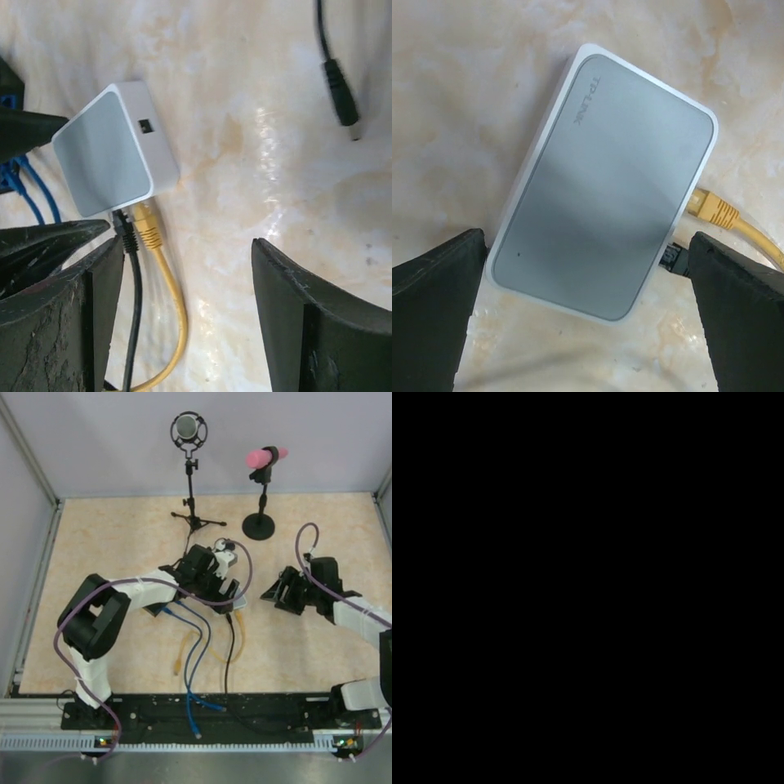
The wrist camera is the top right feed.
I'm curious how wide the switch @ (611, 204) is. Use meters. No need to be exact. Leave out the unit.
0.07

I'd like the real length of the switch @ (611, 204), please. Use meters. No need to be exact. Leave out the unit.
0.10

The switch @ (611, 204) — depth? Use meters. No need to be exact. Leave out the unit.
0.14

